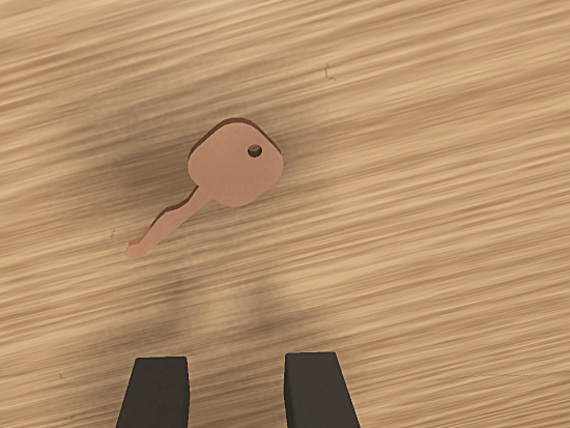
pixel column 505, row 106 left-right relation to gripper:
Right.
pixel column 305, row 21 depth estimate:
12.5 cm.
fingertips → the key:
5.9 cm.
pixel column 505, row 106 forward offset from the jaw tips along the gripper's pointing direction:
6.5 cm.
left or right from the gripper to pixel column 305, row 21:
Right.
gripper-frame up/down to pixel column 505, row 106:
Up: 2.8 cm.
